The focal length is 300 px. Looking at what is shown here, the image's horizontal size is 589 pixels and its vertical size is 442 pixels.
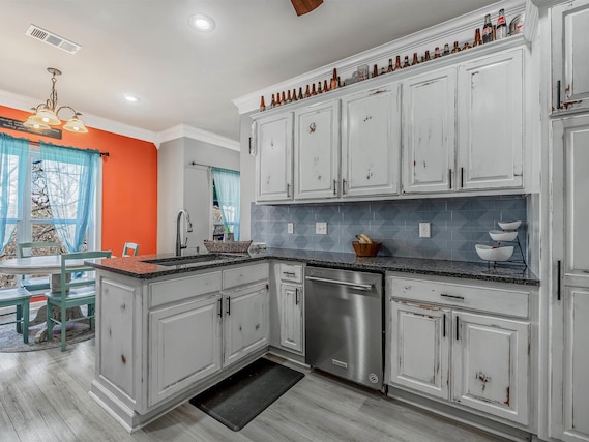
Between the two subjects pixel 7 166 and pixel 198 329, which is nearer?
pixel 198 329

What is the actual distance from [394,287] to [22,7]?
3.38 meters

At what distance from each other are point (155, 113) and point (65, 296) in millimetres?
2749

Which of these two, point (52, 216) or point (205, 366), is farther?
point (52, 216)

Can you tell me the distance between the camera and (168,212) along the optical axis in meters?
5.12

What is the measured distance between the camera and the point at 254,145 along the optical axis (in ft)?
10.6

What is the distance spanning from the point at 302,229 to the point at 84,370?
2.30 metres

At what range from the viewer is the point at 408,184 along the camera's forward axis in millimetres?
2317

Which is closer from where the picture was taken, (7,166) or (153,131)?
(7,166)

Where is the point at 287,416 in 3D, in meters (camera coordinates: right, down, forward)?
(-0.05, 1.25, 1.89)

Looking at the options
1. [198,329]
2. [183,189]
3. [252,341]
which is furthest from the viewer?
[183,189]

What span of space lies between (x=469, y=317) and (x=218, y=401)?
5.56 ft

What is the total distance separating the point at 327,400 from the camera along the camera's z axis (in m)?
2.08

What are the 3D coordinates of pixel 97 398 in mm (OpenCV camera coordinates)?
(-1325, 1190, 1933)

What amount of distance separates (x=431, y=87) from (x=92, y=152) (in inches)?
176

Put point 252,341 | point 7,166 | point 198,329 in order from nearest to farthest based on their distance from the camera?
point 198,329
point 252,341
point 7,166

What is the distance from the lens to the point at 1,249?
340cm

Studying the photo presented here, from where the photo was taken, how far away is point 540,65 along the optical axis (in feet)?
5.40

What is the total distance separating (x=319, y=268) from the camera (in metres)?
2.36

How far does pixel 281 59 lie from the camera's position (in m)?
2.87

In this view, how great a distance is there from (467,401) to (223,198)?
480 centimetres

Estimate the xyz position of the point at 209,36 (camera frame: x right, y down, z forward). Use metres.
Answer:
(-0.73, -1.57, 2.49)

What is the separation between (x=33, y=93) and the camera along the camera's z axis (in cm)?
354
